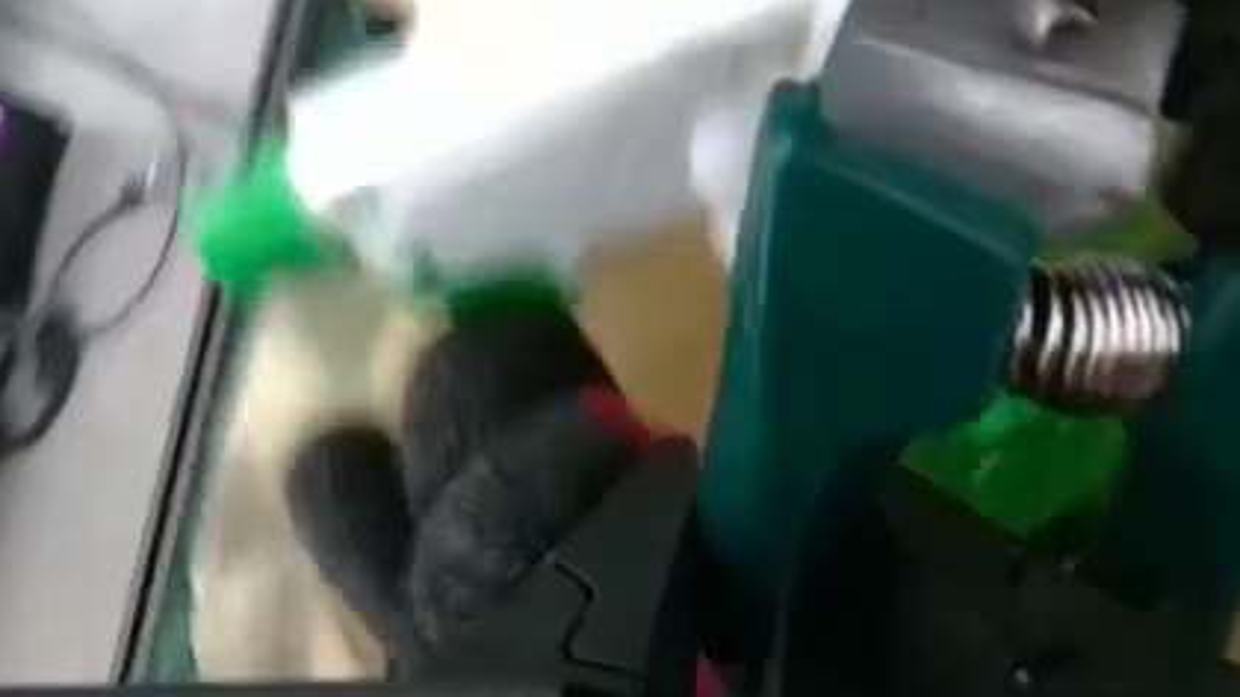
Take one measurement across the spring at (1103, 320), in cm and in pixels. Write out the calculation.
Real size ≈ 1.3 cm
Edge pixels: (1075, 408), (1124, 259)
Apparent size = √((1124 - 1075)² + (408 - 259)²) = 157 px
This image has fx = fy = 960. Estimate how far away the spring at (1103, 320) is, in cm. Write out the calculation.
Distance from the camera = focal length · real size / apparent size = 960 · 1.3 / 157 = 7.9 cm
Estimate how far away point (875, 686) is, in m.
0.082
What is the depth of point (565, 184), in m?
0.109
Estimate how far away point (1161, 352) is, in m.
0.076
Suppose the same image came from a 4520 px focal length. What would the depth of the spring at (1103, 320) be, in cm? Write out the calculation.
Distance from the camera = focal length · real size / apparent size = 4520 · 1.3 / 157 = 37.4 cm
